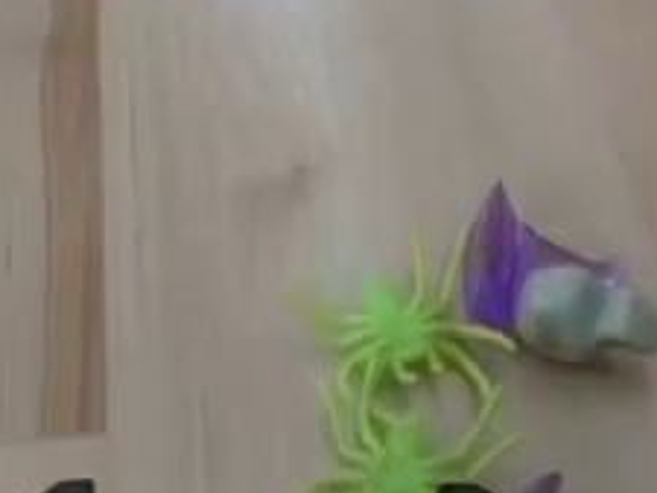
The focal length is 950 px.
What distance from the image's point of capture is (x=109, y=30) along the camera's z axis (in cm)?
19.2

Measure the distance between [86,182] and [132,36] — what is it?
0.039m

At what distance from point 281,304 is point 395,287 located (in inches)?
0.71

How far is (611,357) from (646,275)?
0.017m

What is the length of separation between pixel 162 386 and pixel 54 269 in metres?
0.031

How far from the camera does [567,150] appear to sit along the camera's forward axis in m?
0.170

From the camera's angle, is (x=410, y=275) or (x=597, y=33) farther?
(x=597, y=33)

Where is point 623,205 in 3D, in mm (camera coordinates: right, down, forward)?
(46, -6, 162)

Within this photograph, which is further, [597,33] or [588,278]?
[597,33]

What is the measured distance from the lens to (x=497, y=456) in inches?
5.21

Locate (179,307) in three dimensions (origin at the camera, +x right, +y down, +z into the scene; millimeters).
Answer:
(-24, 10, 150)

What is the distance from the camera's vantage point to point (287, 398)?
14.0 centimetres

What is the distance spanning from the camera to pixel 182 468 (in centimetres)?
13.2

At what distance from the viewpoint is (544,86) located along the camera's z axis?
0.179 meters

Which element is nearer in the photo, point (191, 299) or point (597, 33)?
point (191, 299)

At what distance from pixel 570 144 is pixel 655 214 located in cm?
1.9

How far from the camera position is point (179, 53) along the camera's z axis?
0.614ft

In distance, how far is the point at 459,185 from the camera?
0.165m

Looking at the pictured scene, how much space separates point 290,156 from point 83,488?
3.35 inches

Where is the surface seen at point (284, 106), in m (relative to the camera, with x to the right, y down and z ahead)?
(-0.009, -0.025, 0.178)

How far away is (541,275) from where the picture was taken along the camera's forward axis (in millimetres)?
143
